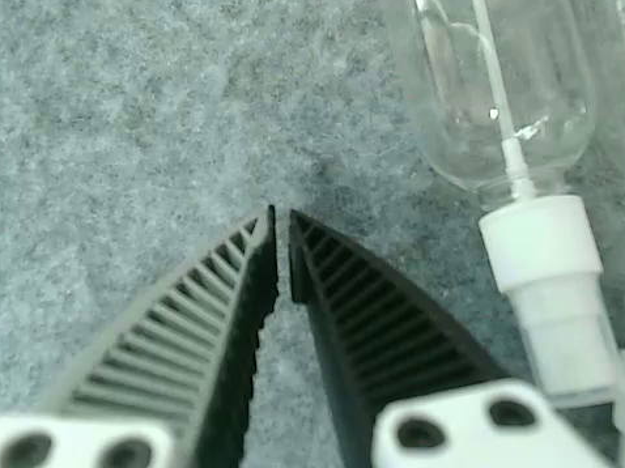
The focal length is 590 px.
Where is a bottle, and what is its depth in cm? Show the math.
Pixel: (484, 39)
Edges: (420, 137), (591, 89)
Size in the image = √((591 − 420)² + (137 − 89)²) = 178 px
Real size ≈ 4.5 cm
Distance = focal length × real size / size in the image = 590 × 4.5 / 178 = 14.9 cm
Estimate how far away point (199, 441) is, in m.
0.079
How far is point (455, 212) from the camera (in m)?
0.157
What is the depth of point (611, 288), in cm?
15.2
